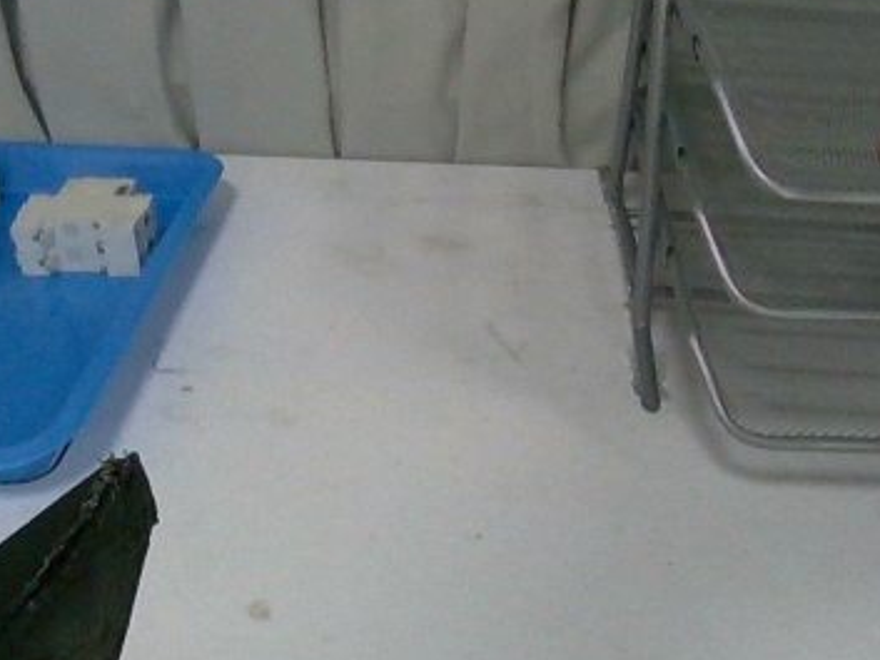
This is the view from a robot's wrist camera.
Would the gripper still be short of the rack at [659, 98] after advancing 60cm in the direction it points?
No.

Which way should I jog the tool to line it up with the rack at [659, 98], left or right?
right

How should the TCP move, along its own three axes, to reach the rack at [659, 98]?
Right by 9.7cm; down by 10.8cm; forward by 39.2cm.

